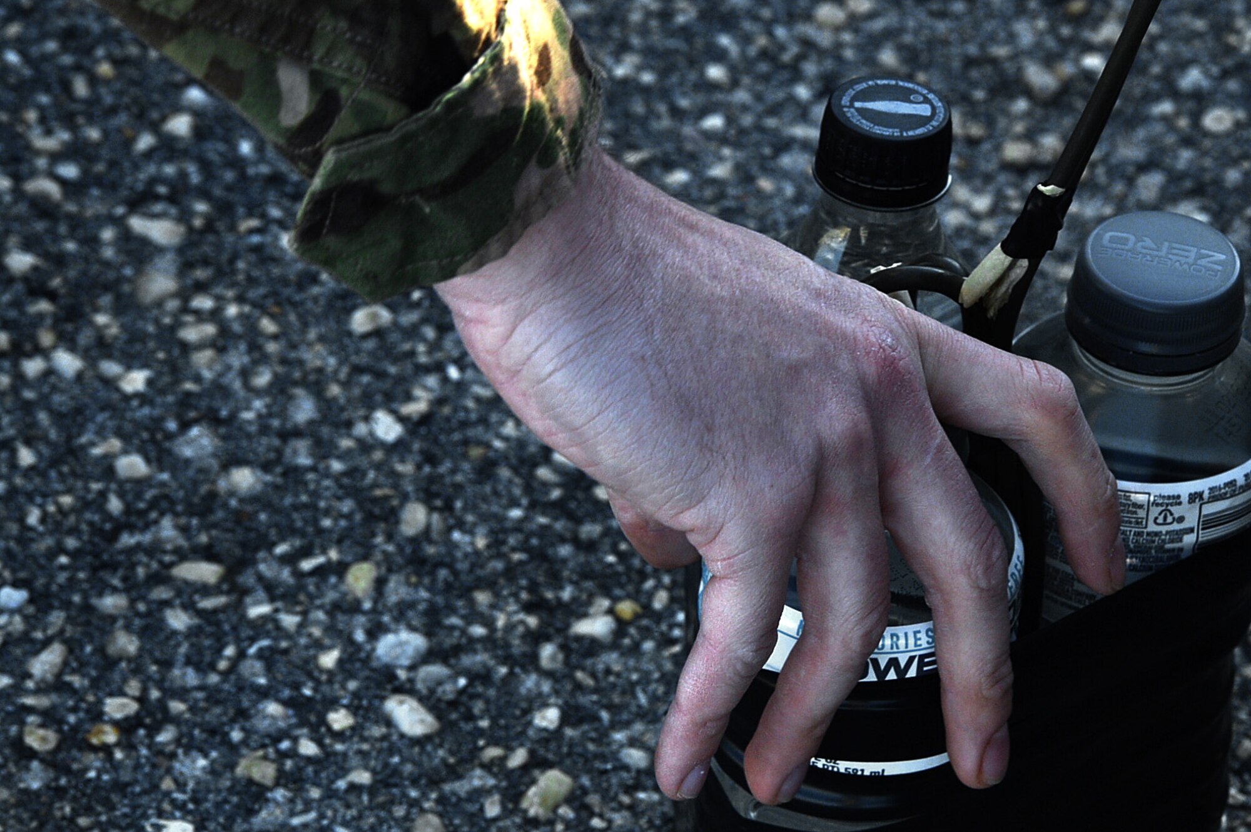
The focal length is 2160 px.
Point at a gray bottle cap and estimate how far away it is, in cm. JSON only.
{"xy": [1156, 294], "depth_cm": 48.5}
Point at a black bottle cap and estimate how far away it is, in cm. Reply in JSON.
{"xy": [884, 144], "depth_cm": 49.6}
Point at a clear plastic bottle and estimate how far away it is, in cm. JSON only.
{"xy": [882, 184], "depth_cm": 50.2}
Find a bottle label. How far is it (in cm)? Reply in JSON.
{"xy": [896, 638], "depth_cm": 48.0}
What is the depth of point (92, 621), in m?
0.677
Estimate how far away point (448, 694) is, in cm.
66.3
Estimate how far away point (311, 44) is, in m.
0.411
